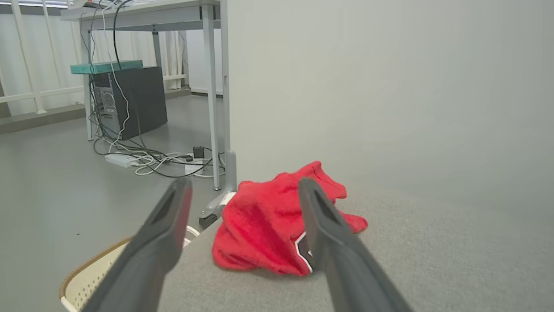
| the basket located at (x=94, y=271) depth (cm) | 62.0 |
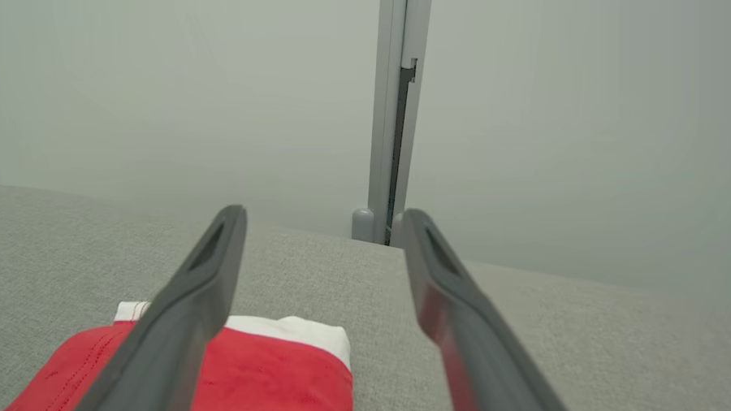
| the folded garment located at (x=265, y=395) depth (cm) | 20.0 |
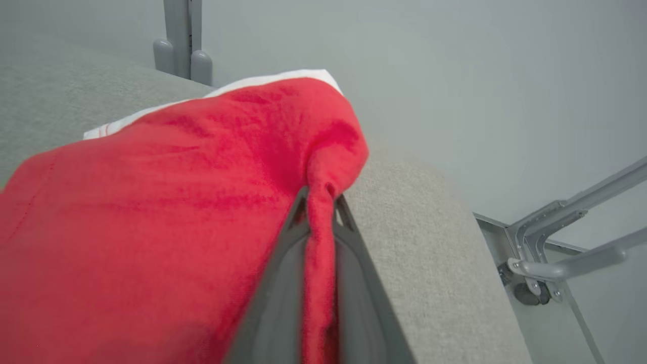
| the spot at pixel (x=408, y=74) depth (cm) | 46.8 |
